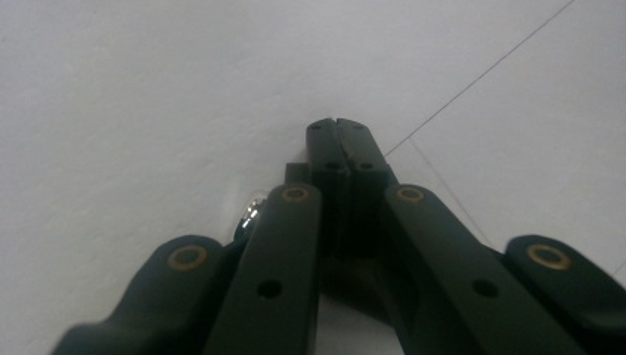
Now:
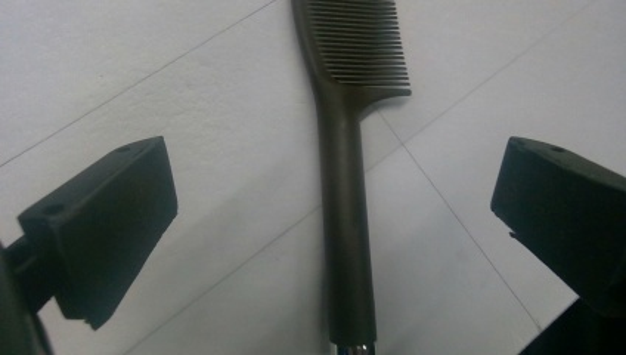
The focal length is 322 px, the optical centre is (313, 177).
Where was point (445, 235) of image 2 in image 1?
out of view
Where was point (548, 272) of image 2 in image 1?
out of view
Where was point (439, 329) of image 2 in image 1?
out of view
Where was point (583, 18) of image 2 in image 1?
out of view
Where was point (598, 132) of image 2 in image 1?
out of view
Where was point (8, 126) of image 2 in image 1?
out of view
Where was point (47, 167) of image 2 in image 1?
out of view
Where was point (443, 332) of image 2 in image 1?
out of view
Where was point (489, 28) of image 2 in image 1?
out of view
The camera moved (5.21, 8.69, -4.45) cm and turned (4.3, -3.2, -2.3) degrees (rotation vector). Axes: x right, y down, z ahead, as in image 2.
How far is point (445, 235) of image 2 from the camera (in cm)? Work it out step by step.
Same point in image 1: out of view, so can't triangulate
Depth by eye ~ 15.0 cm
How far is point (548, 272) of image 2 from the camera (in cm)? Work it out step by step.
Same point in image 1: out of view, so can't triangulate
Depth by eye ~ 15.4 cm
